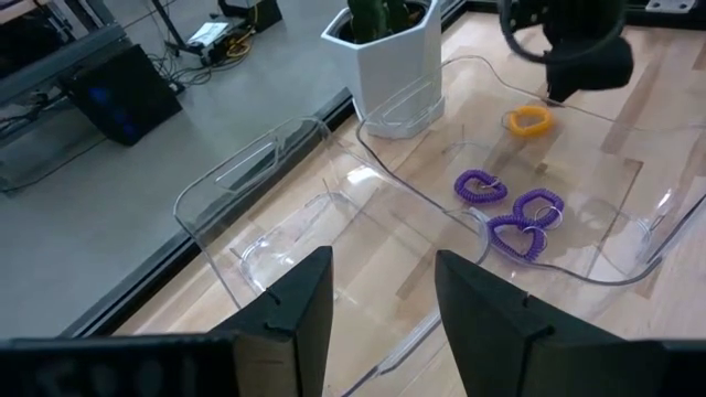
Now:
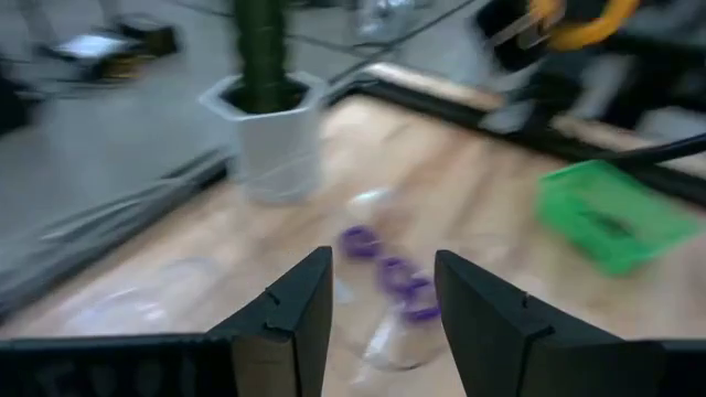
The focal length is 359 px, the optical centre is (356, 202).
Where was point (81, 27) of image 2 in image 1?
[203, 17]
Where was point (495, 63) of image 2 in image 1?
out of view
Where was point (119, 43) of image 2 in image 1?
[229, 24]
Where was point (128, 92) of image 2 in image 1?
[243, 68]
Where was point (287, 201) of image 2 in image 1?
[412, 132]
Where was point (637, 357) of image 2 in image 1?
on the gripper
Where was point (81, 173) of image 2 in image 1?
[219, 147]
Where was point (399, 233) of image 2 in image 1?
[544, 151]
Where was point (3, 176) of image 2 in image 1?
[167, 157]
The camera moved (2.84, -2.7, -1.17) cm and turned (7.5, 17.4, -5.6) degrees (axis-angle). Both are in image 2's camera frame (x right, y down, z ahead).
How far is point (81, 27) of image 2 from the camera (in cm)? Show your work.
In image 1: (203, 17)
Lens distortion: small
With the camera's turn undone = (203, 17) rotated by (-7.5, -17.4, 5.6) degrees = (88, 24)
Disparity in x = 88 − 81 = 7 px, too small to triangulate
Depth ≈ 285.5 cm
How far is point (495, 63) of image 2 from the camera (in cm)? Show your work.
In image 1: out of view, so can't triangulate
Depth ≈ 32.2 cm
